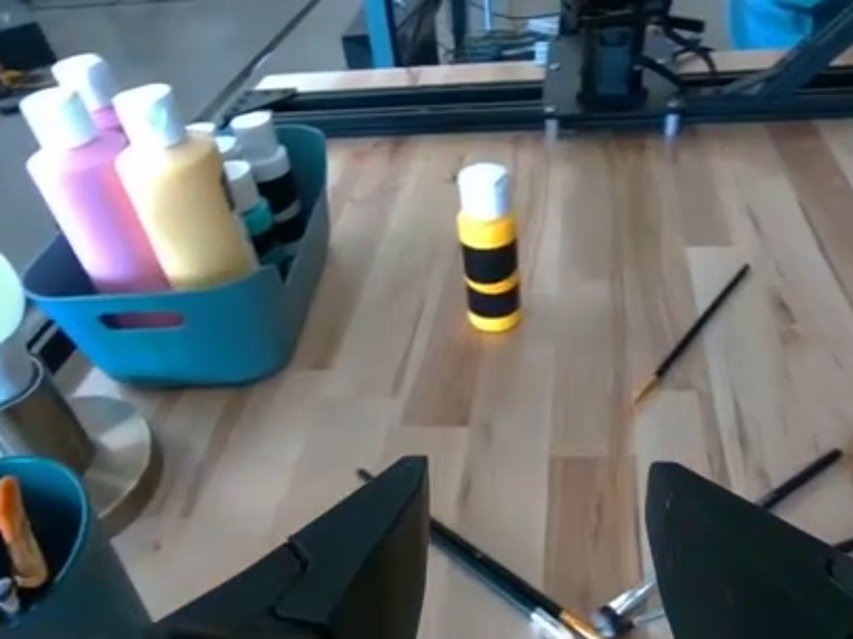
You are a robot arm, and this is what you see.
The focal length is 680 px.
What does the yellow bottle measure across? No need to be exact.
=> 5 cm
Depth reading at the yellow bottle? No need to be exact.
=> 33 cm
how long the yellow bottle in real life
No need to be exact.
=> 10 cm
